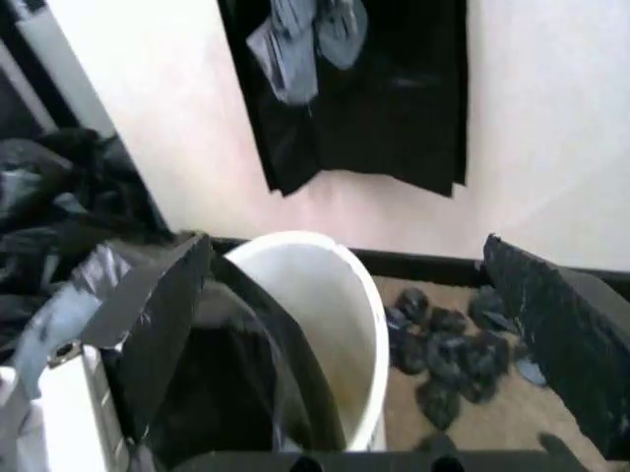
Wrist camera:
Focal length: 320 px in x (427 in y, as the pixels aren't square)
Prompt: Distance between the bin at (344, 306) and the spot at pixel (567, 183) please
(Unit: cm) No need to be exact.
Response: It's about 35 cm.

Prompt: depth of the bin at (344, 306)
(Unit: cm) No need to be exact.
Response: 39 cm from the camera.

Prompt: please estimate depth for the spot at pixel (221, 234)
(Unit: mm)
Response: 820 mm from the camera.

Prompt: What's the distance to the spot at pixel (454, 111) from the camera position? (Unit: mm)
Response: Roughly 372 mm from the viewpoint.

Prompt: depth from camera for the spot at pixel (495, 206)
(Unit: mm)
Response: It's 508 mm away.

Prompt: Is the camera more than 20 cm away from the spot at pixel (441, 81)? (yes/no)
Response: yes

